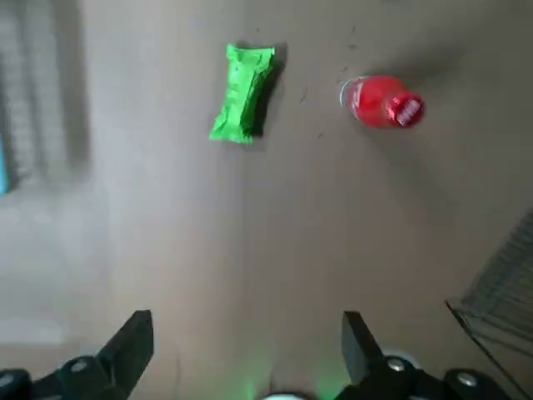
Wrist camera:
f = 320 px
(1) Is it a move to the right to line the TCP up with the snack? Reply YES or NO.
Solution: NO.
